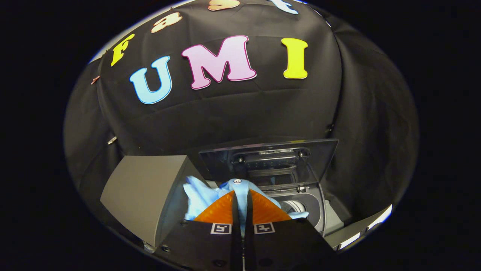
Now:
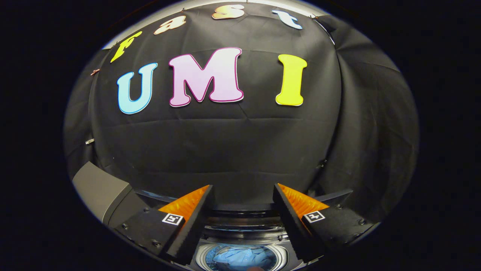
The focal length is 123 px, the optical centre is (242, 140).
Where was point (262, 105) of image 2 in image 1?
[272, 80]
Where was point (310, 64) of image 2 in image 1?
[311, 45]
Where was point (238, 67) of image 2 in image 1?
[248, 51]
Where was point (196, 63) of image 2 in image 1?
[209, 51]
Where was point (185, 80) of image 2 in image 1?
[202, 66]
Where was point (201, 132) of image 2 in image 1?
[224, 107]
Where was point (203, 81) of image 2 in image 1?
[219, 65]
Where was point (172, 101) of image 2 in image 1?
[193, 85]
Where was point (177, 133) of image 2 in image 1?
[203, 110]
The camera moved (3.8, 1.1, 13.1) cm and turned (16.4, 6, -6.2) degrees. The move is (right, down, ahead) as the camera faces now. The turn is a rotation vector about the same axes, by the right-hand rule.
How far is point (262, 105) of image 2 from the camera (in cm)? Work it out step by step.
Match in image 1: (272, 80)
Lens distortion: too large to triangulate
Depth by eye ≈ 54.7 cm
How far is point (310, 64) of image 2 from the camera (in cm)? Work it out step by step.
Match in image 1: (311, 45)
Lens distortion: too large to triangulate
Depth by eye ≈ 45.6 cm
